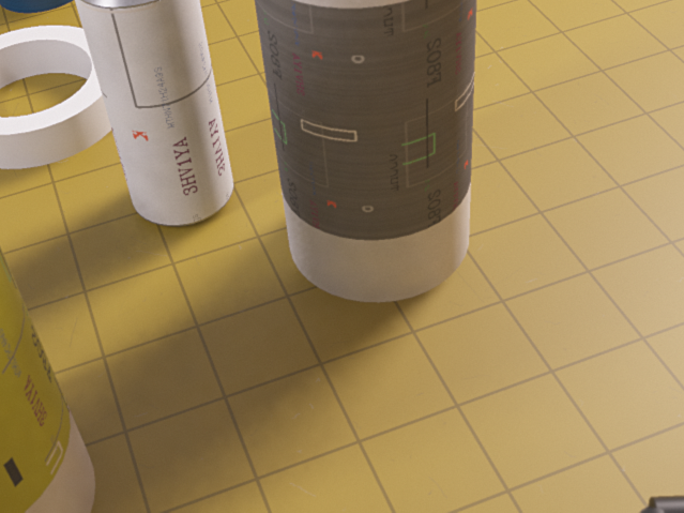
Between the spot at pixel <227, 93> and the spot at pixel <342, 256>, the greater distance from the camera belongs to the spot at pixel <227, 93>.
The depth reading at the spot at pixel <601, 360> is 438 mm.
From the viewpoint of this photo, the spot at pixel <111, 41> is 433 mm away.
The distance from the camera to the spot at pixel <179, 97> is 458 mm.
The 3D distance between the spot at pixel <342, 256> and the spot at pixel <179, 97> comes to 103 mm.
